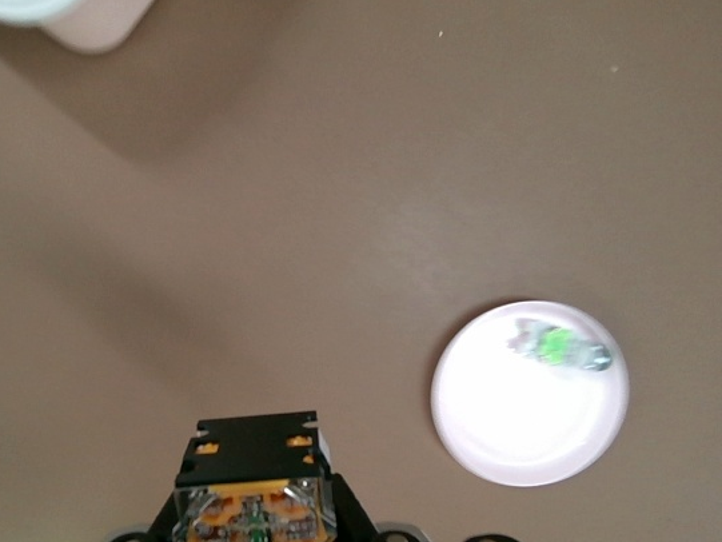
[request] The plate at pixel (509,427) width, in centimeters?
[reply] Roughly 19.9 cm.
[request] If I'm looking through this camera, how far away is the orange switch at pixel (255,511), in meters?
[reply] Roughly 0.114 m.
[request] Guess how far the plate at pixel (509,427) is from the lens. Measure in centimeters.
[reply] Roughly 51.4 cm.
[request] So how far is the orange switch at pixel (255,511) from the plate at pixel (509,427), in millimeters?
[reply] Roughly 463 mm.
